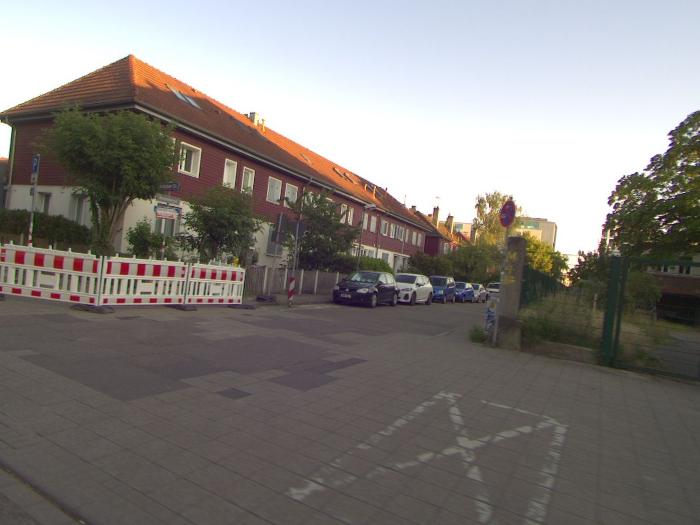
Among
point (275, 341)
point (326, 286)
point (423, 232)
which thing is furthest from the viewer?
point (423, 232)

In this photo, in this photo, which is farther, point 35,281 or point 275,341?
point 35,281

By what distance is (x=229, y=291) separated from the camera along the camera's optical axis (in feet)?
41.2

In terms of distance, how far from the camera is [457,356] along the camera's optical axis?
8903 mm

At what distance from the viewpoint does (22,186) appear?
1922 cm

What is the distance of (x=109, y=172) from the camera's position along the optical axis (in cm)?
1359

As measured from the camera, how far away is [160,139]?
13500 mm

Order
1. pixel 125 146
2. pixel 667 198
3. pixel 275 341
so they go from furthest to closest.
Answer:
1. pixel 667 198
2. pixel 125 146
3. pixel 275 341

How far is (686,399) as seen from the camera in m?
7.48

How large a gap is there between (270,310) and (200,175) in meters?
8.32

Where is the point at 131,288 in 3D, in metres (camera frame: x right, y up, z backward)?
(-6.19, -0.72, -12.53)

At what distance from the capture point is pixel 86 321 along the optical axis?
7793 millimetres

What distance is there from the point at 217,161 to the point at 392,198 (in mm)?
28059

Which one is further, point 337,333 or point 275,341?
point 337,333

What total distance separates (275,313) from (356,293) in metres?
5.85

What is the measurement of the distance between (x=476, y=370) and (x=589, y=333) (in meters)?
3.94

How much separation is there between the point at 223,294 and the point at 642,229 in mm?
31764

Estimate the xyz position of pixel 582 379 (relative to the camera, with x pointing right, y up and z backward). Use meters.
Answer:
(3.89, -1.90, -7.95)

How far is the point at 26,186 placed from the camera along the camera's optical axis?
62.5ft

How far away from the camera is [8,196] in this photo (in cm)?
1949

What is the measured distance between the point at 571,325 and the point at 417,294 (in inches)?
513

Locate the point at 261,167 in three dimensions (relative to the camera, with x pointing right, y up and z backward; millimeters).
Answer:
(-4406, 4519, -22410)
